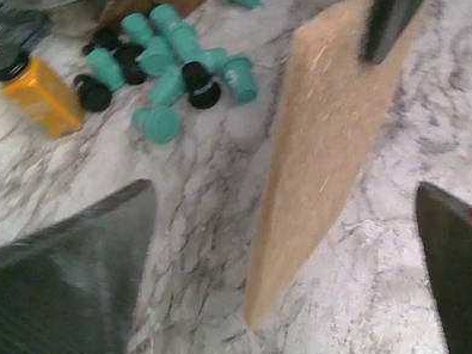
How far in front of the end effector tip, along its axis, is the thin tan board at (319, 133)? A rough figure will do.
1 in from the fingertips.
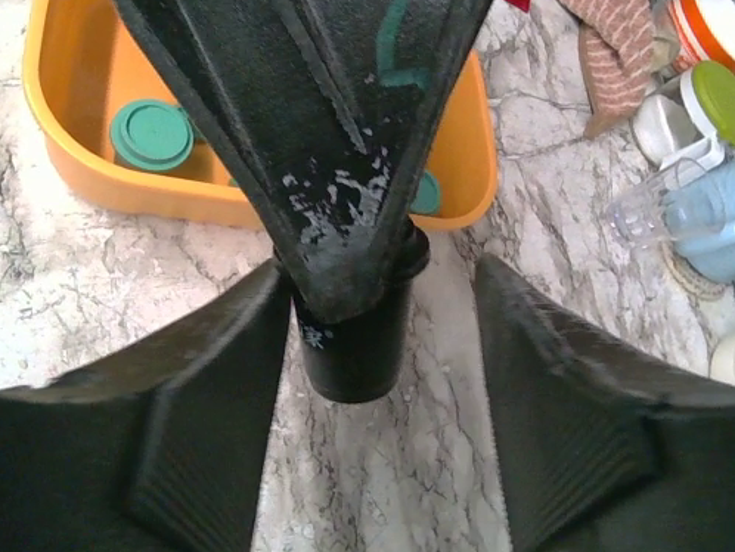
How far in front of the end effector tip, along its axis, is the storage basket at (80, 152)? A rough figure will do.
3 in from the fingertips.
